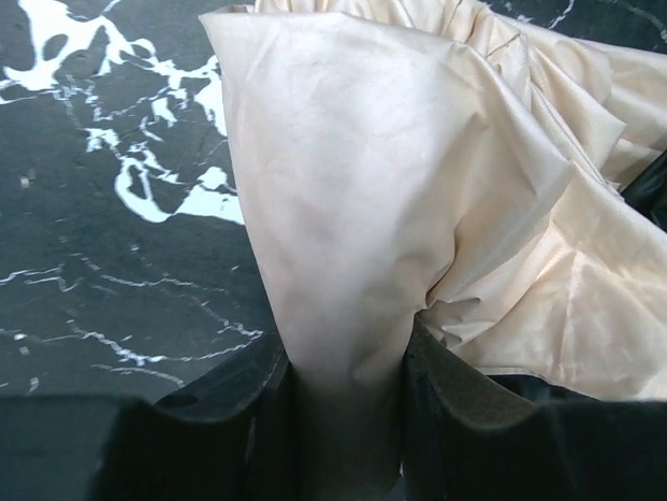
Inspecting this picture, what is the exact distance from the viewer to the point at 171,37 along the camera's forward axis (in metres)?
0.144

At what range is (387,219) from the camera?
0.281ft

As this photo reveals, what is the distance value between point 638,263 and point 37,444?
158mm

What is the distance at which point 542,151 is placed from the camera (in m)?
0.096

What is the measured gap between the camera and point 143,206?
0.156 meters

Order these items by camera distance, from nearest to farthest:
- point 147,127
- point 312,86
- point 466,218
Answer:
point 312,86 → point 466,218 → point 147,127

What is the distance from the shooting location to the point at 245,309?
16.5cm

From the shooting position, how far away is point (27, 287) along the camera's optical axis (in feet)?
0.530

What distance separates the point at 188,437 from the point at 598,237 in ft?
0.440

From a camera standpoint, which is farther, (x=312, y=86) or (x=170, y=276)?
(x=170, y=276)

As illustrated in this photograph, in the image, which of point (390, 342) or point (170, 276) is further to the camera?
point (170, 276)

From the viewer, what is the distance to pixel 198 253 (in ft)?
0.524

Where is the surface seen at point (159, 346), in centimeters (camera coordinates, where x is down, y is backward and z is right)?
(3.4, -16.8, -6.2)

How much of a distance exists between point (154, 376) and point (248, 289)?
0.159 feet

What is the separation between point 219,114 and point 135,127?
0.027 metres

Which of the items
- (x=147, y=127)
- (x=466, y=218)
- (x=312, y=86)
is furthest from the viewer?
(x=147, y=127)

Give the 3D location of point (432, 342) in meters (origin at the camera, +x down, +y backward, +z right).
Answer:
(0.021, -0.105, 0.023)

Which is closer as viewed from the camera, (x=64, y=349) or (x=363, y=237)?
(x=363, y=237)

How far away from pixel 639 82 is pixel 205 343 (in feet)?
0.549

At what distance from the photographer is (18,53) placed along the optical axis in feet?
0.473

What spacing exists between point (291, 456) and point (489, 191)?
0.069 meters

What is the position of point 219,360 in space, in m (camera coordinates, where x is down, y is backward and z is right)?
(0.040, -0.170, -0.041)

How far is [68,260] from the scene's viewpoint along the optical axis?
0.160m
